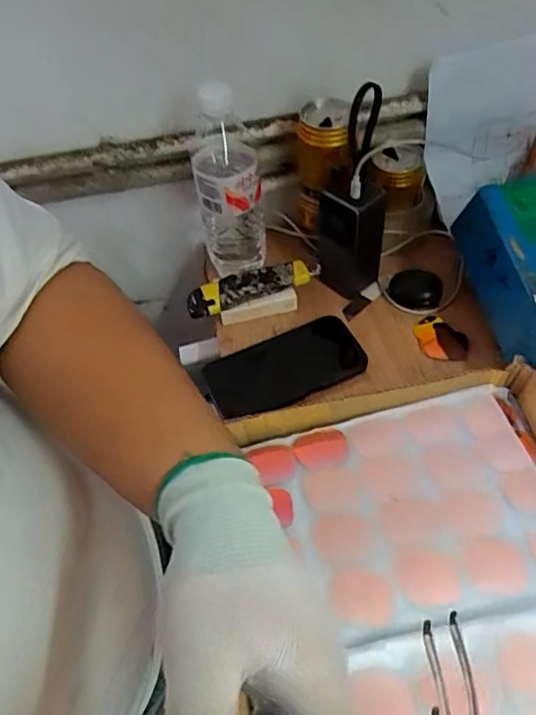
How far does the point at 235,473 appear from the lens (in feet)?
0.89

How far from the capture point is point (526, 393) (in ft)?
1.71

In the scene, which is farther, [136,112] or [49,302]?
[136,112]

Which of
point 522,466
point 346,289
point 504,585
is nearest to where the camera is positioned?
point 504,585

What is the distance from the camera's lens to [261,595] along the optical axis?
8.97 inches

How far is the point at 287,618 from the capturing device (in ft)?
0.73

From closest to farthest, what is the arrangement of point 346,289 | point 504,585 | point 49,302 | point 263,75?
1. point 49,302
2. point 504,585
3. point 263,75
4. point 346,289

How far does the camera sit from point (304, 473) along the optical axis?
0.51 metres

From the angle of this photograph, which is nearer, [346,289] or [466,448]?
[466,448]

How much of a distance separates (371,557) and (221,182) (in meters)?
0.38

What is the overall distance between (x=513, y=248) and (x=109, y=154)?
0.43 meters

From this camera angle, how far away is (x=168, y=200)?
698 mm

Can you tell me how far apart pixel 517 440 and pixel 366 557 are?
0.584 feet

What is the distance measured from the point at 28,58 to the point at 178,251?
0.913ft

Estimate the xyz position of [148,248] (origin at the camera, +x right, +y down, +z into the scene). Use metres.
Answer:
(-0.158, -0.144, 0.742)

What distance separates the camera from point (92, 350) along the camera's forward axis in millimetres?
314

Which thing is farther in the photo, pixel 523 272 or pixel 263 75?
pixel 263 75

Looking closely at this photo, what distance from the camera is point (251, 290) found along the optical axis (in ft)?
2.05

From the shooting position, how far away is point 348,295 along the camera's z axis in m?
0.66

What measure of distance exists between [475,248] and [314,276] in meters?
0.19

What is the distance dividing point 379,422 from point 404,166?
311 mm

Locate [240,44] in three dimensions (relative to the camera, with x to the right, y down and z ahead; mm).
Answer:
(-29, -328, 585)

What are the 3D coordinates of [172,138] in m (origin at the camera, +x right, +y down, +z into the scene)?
(-0.106, -0.242, 0.617)
